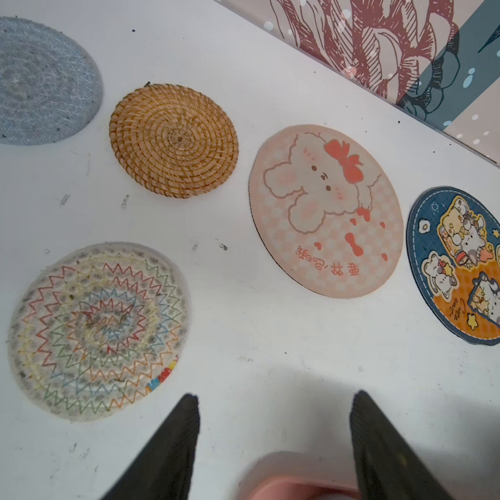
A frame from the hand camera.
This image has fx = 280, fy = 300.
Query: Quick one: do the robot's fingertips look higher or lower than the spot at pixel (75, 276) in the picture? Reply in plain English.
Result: The robot's fingertips are lower in the picture.
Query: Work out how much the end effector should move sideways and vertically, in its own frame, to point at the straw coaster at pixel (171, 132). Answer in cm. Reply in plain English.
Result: Go 9 cm left and 6 cm up.
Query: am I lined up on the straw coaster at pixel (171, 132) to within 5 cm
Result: no
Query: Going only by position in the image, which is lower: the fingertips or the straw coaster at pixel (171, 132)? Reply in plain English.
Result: The fingertips are lower in the image.
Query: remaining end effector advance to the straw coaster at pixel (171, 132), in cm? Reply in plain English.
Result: 20 cm forward.
